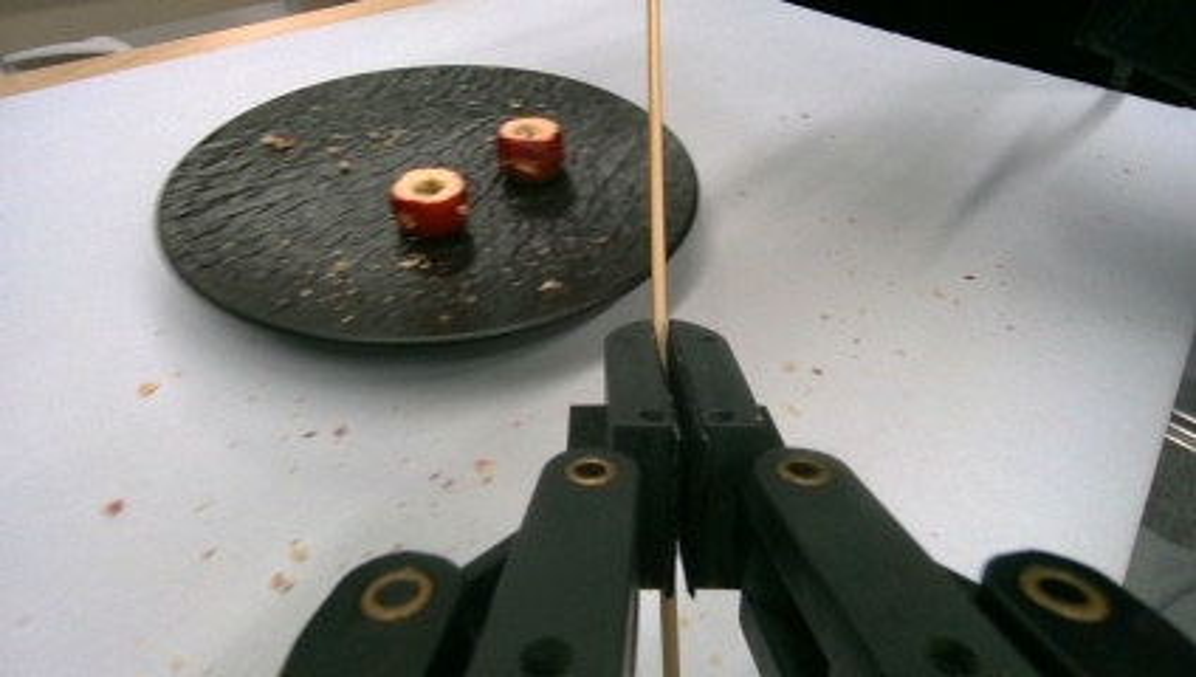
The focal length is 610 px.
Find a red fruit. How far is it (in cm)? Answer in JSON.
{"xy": [430, 193], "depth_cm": 24.0}
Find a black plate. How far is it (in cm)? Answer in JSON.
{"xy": [283, 246], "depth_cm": 22.3}
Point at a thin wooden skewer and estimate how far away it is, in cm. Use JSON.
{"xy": [669, 641], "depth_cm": 9.3}
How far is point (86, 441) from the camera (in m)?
0.175
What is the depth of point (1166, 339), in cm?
23.0
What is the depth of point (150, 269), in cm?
23.0
